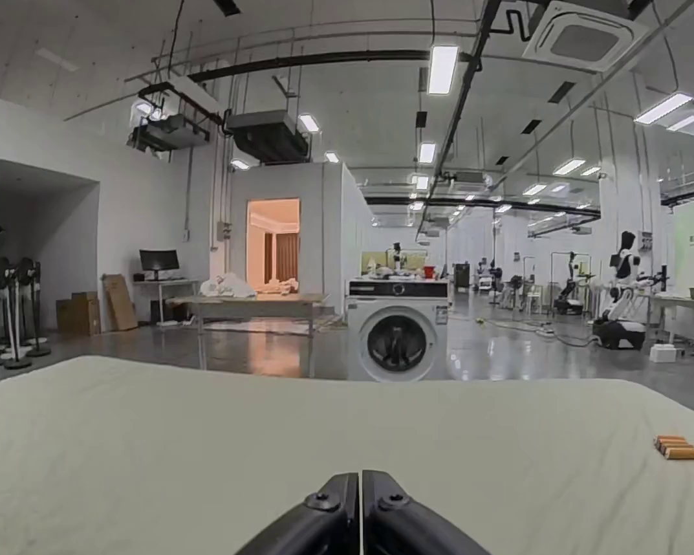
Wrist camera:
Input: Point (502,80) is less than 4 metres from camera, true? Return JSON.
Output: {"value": false}
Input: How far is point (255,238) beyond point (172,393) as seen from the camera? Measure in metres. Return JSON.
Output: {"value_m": 6.85}
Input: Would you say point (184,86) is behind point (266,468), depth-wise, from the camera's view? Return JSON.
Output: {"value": true}
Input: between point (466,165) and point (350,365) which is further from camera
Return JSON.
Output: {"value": "point (466,165)"}
